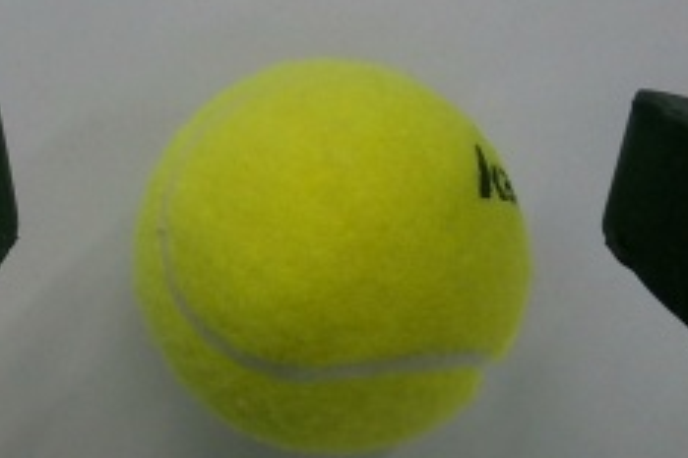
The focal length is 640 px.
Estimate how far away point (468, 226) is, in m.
0.09
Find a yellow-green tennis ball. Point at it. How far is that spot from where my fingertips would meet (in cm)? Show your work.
Where the fingertips would meet: pixel (297, 144), depth ~ 10.8 cm
Yellow-green tennis ball: pixel (335, 246), depth ~ 8.1 cm
Forward = object depth - fingertip depth = 8.1 - 10.8 = -2.7 cm
Right of the fingertips ~ 0.4 cm
Down from the fingertips ~ 1.4 cm
Distance = sqrt(forward**2 + right**2 + down**2) = sqrt((-2.7)**2 + 0.4**2 + 1.4**2) = 3.1 cm
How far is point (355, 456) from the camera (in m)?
0.14
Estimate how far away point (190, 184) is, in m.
0.09
